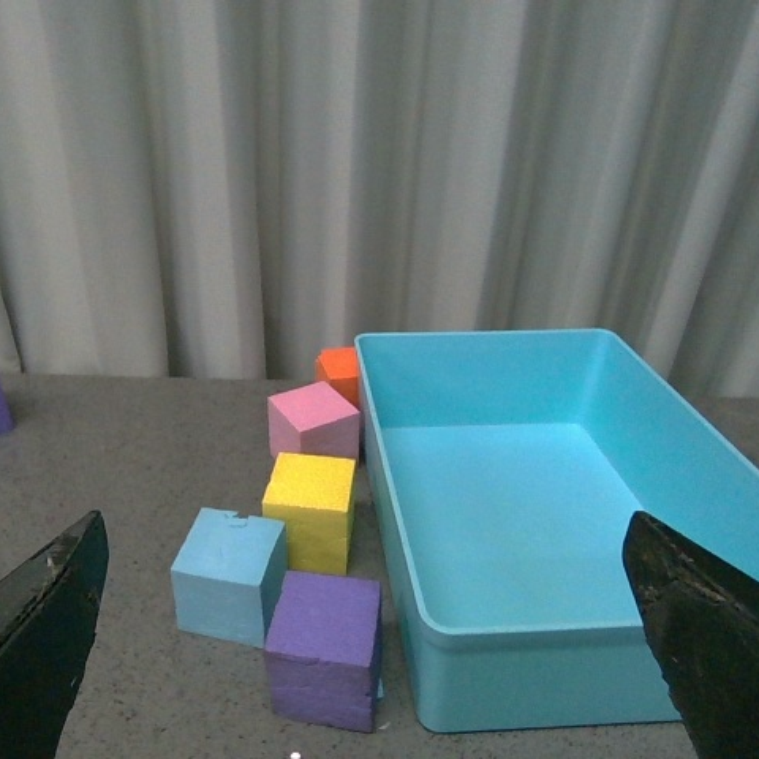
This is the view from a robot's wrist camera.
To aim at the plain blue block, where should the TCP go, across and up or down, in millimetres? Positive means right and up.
-53, -224

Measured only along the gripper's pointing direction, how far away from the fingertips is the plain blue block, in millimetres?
202

